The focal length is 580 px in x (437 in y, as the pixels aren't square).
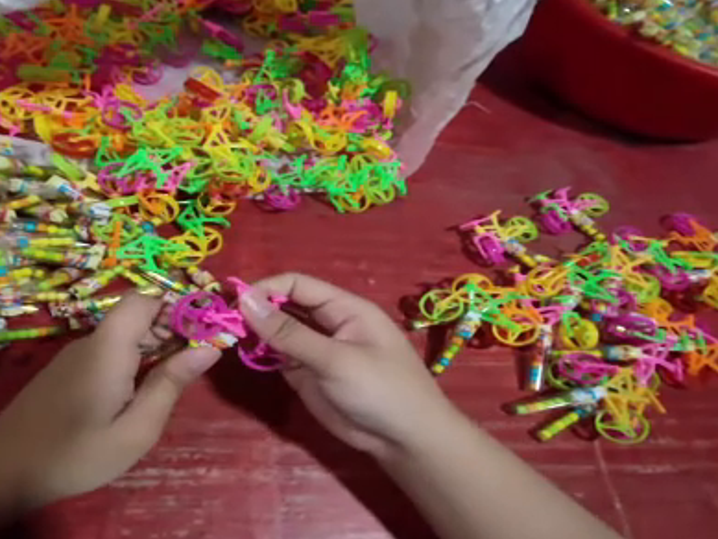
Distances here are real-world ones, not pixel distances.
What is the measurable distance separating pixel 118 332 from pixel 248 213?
0.23 meters

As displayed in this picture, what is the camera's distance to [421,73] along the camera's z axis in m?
0.53

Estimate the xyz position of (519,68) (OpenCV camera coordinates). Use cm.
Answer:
(16.6, -28.3, 64.8)

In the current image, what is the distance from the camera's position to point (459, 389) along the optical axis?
420mm

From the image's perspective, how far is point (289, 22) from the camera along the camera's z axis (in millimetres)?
580

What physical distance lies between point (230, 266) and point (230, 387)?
11.7cm

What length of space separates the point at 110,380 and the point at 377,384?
121mm

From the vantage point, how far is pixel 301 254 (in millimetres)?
446

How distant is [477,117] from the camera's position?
0.62m

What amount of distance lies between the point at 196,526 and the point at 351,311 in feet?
0.60

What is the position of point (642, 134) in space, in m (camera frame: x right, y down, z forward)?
(0.293, -0.188, 0.663)

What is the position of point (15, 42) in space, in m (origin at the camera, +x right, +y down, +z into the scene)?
(-0.259, -0.226, 0.399)

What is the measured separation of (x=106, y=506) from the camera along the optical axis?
30.6 centimetres

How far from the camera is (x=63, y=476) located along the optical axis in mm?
229

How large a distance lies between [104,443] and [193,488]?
0.369ft

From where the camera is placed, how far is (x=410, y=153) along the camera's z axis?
51.3 cm

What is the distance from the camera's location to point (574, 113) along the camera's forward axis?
25.77 inches
